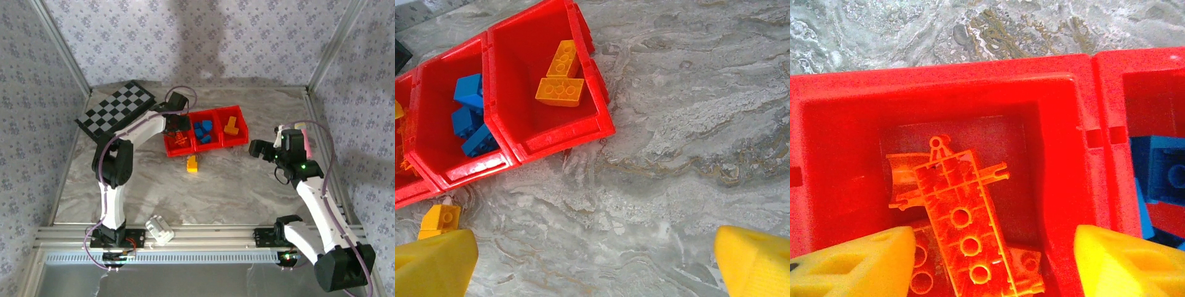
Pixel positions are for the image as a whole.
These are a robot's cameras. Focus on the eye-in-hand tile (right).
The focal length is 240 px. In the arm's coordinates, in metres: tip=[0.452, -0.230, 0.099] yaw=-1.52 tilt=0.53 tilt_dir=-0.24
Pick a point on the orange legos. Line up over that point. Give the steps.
Orange legos: pixel (959, 216)
Spot straight below the gripper: (984, 221)
Offset right in the image ≈ -0.013 m
Offset up in the image ≈ 0.003 m
Image right, in the arm's axes = (cos(yaw), sin(yaw)) = (cos(-1.52), sin(-1.52)) = (0.051, -0.999)
Image up, in the arm's axes = (-sin(yaw), cos(yaw)) = (0.999, 0.051)
Move = offset right × image right + offset up × image up = -0.013 × (0.051, -0.999) + 0.003 × (0.999, 0.051) = (0.002, 0.013) m
Target = tip + move = (0.452, -0.230) + (0.002, 0.013) = (0.454, -0.217) m
Distance to move = √(0.002² + 0.013²) = 0.013 m
Lined up before moving (within 0.02 m)? 0.013 < 0.02, so yes
